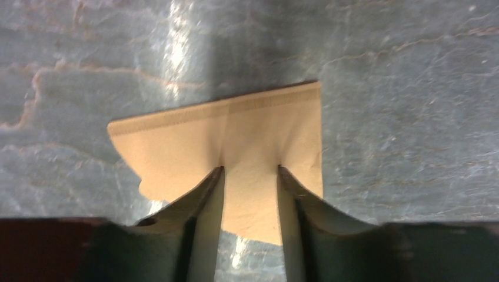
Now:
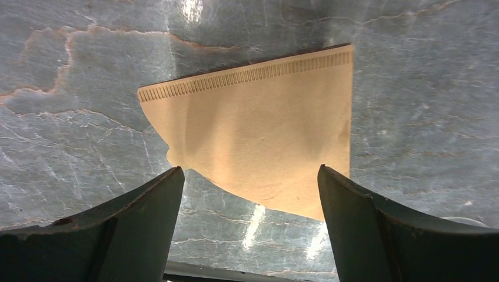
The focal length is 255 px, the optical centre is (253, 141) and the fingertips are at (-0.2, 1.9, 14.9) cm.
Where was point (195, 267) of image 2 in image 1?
out of view
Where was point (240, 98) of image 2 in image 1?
[212, 132]
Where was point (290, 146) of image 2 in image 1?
[263, 177]
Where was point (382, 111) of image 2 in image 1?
[352, 143]
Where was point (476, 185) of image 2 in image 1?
[446, 211]
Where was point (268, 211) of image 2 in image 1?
[244, 241]
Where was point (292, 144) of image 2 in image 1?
[265, 175]
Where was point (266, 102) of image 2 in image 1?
[238, 135]
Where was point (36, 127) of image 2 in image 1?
[1, 161]
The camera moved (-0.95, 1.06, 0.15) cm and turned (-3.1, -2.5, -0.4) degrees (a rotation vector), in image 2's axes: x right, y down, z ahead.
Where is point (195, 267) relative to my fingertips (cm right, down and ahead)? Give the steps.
Same point in image 1: out of view, so can't triangulate
Depth ≈ 22.1 cm
Right of the camera = (x - centre x) · depth / focal length = (195 - 253) · 22.1 / 255 = -5.0 cm
Down from the camera = (y - centre y) · depth / focal length = (267 - 141) · 22.1 / 255 = 10.9 cm
From the fingertips = (right, down, depth) - fingertips = (-5.0, 10.9, 22.1) - (-0.2, 1.9, 14.9) = (-4.8, 9.0, 7.2) cm
Between the fingers? no
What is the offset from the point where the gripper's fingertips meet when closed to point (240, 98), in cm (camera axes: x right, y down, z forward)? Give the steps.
Same point in image 1: (212, 132)
Lens distortion: small
Corrected for the turn = (212, 132) rotated by (3.1, 2.5, 0.4) degrees = (223, 118)
Shift in y = 118 - 98 = 20 px
Pixels from centre = 118 - 141 = -23 px
Depth = (focal length · move down - pixels from centre · move ahead) / shift = (255 · 1.06 - (-23) · 0.15) / 20 = (270.3 - (-3.45)) / 20 = 273.75 / 20 = 13.7 cm
Right of the camera = (x - centre x) · depth / focal length = (240 - 253) · 13.7 / 255 = -0.7 cm
Down from the camera = (y - centre y) · depth / focal length = (98 - 141) · 13.7 / 255 = -2.3 cm
From the fingertips = (right, down, depth) - fingertips = (-0.7, -2.3, 13.7) - (-0.2, 1.9, 14.9) = (-0.5, -4.2, -1.2) cm
Between the fingers? no
